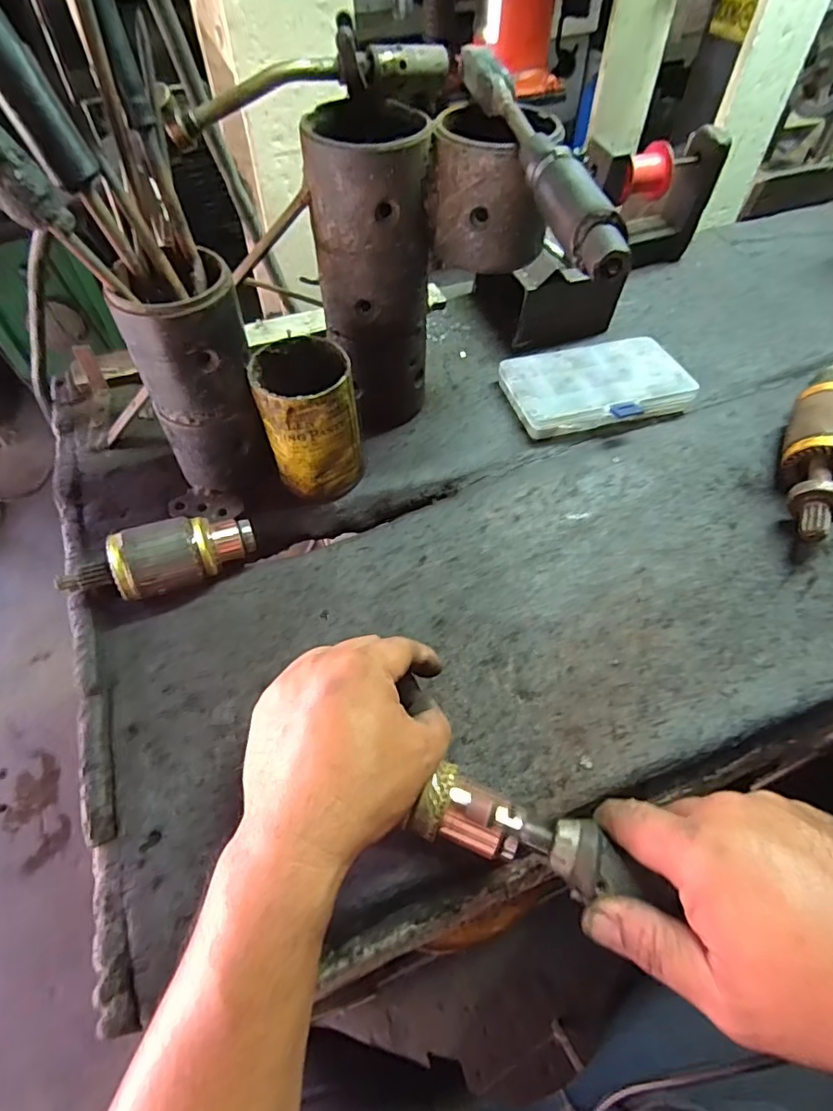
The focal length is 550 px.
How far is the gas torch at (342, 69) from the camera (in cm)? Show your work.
Edge pixels: (162, 110), (443, 47)
Actual size across the line of sight ≈ 20.0 cm
Apparent size = √((443 − 162)² + (110 − 47)²) = 288 px
Depth = focal length × actual size / apparent size = 550 × 20.0 / 288 = 38.2 cm
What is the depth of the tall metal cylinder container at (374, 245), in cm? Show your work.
Edge pixels: (365, 99), (365, 431)
Actual size across the line of sight ≈ 28.2 cm
Apparent size = 431 − 99 = 332 px
Depth = focal length × actual size / apparent size = 550 × 28.2 / 332 = 46.7 cm
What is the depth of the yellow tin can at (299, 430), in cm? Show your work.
Edge pixels: (289, 339), (336, 499)
Actual size across the line of sight ≈ 13.7 cm
Apparent size = √((336 − 289)² + (499 − 339)²) = 167 px
Depth = focal length × actual size / apparent size = 550 × 13.7 / 167 = 45.1 cm
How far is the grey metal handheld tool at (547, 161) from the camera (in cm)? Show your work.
Edge pixels: (470, 44), (617, 277)
Actual size across the line of sight ≈ 16.6 cm
Apparent size = √((617 − 470)² + (277 − 44)²) = 275 px
Depth = focal length × actual size / apparent size = 550 × 16.6 / 275 = 33.2 cm
